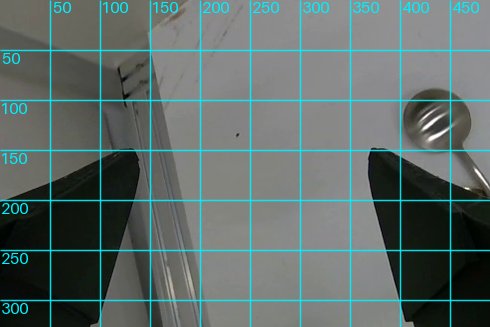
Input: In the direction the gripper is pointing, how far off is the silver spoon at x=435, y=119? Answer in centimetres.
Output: 10.6
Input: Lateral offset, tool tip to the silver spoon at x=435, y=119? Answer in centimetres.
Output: right by 14.0
